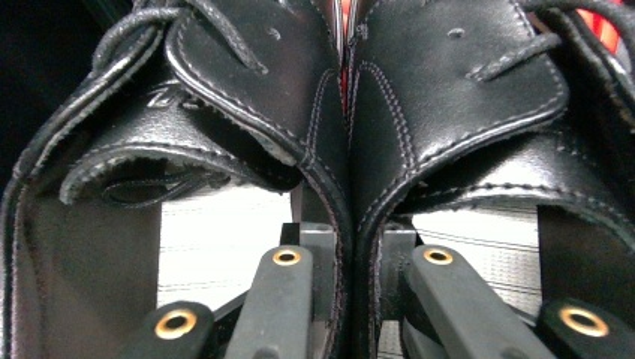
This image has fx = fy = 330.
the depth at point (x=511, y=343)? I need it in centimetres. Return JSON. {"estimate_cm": 5.1}
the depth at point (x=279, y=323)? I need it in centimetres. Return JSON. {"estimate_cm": 5.5}
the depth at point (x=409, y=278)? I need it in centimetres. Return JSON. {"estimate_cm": 7.3}
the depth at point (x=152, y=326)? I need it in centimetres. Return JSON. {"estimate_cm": 5.5}
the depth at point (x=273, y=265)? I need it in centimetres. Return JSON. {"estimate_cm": 7.0}
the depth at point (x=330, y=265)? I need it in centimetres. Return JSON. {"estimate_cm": 7.9}
